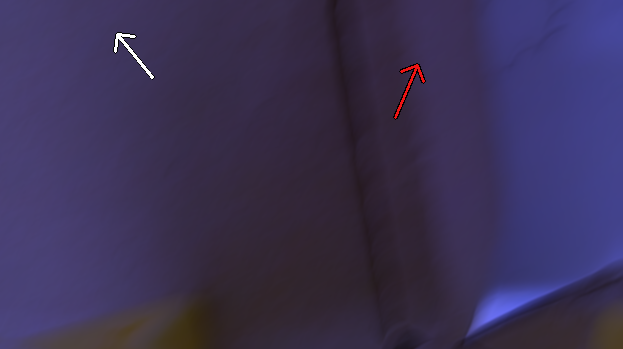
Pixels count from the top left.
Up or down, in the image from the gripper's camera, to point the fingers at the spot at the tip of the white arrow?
up
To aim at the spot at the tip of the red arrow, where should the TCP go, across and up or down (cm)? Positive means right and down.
0.2, -4.1
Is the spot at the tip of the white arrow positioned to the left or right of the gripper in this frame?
left
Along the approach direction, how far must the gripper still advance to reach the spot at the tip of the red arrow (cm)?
1.0
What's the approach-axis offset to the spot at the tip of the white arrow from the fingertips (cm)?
2.3
